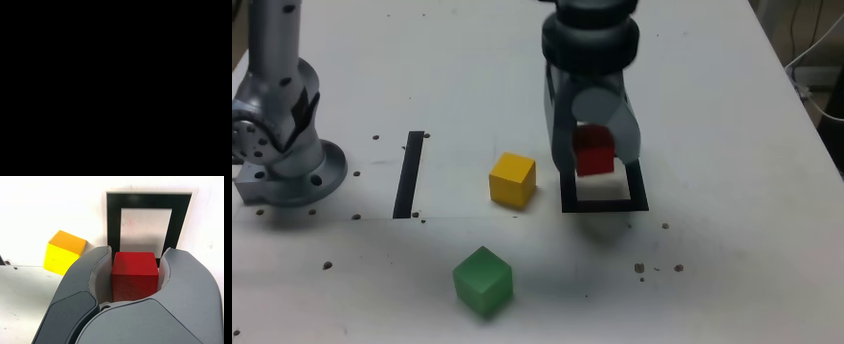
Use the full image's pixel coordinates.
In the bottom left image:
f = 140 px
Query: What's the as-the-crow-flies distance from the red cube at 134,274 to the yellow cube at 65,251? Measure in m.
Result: Around 0.086 m, point to point.
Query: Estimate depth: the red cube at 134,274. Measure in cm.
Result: It's about 11.5 cm away.
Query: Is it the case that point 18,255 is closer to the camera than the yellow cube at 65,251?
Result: no
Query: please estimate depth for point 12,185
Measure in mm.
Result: That's 157 mm.
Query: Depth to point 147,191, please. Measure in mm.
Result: That's 156 mm.
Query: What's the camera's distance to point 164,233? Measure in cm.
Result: Somewhere near 18.2 cm.
